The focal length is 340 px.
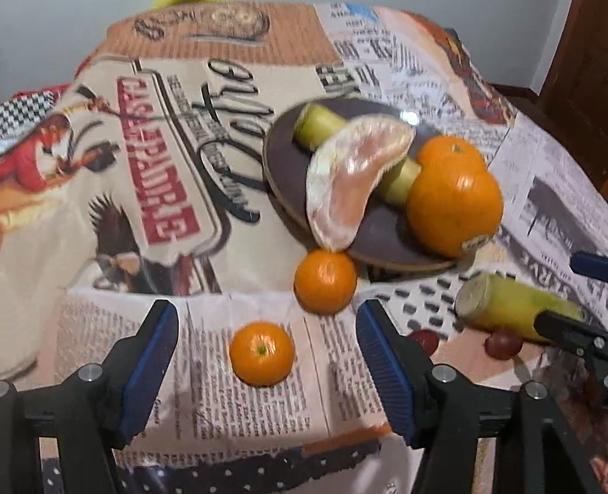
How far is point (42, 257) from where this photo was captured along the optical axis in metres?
0.18

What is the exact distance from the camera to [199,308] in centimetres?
19.5

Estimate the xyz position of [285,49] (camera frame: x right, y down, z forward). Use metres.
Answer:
(-0.021, -0.284, 0.430)

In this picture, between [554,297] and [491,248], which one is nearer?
[554,297]

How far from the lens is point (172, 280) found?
0.20 m

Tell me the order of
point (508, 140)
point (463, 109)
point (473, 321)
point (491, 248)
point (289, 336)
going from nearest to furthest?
point (289, 336) → point (473, 321) → point (491, 248) → point (508, 140) → point (463, 109)

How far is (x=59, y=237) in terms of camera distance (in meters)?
0.19

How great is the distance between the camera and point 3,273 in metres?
0.17

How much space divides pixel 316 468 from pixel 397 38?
0.56 meters

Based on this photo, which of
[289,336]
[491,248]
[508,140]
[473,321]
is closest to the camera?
[289,336]

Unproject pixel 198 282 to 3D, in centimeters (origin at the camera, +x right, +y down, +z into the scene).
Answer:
(-6.5, 2.3, 20.3)

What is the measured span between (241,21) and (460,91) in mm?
350

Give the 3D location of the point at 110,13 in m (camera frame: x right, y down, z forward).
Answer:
(-0.688, -0.843, 0.860)

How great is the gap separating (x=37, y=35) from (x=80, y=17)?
19.9 centimetres

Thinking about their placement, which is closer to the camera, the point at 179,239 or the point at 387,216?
the point at 179,239

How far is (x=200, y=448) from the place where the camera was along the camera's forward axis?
0.14 meters

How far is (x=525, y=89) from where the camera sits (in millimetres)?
1730

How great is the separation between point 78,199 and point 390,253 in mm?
229

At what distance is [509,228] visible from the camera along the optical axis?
0.27 m

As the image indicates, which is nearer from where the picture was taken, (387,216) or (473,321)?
(473,321)

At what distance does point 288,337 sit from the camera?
0.17 m

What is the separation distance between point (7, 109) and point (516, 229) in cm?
93.4

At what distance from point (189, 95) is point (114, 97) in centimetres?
8.6
